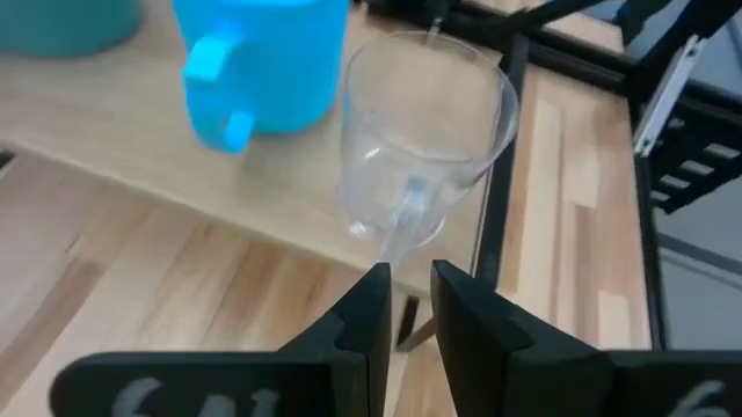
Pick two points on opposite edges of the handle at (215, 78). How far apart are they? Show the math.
Actual size ≈ 5.3 cm
Edges: (211, 34), (224, 151)
Size in pixels = √((224 - 211)² + (151 - 34)²) = 118 px
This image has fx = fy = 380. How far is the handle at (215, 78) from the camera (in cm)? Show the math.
Depth = focal length × actual size / size in pixels = 380 × 5.3 / 118 = 17.1 cm
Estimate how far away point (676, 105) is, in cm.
54.3
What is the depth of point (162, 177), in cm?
20.4
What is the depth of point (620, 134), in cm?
53.0
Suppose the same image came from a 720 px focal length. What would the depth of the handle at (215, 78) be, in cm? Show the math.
Depth = focal length × actual size / size in pixels = 720 × 5.3 / 118 = 32.3 cm
